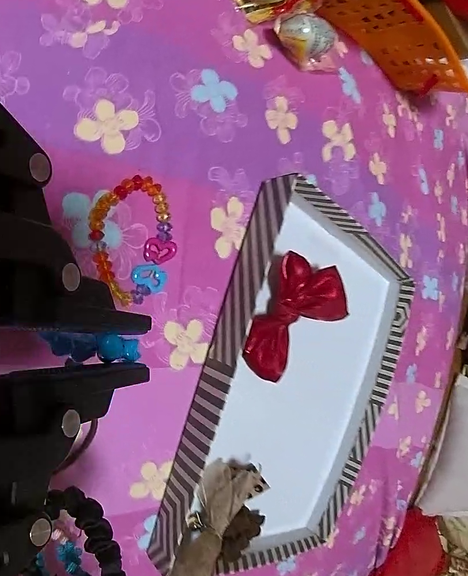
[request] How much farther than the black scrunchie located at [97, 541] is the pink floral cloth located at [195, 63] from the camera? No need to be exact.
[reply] 11 cm
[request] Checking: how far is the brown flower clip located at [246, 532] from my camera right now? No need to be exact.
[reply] 27 cm
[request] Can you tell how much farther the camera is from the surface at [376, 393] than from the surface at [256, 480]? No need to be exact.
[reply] 10 cm
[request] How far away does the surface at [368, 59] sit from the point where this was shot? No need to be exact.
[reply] 37 cm
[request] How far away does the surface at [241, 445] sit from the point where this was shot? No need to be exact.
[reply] 28 cm
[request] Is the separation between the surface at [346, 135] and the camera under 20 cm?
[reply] No
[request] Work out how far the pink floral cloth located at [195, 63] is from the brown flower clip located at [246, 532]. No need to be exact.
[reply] 40 cm
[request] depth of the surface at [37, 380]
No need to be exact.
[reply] 7 cm
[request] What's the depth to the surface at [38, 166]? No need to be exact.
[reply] 7 cm
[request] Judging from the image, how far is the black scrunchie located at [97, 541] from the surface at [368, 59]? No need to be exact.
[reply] 54 cm
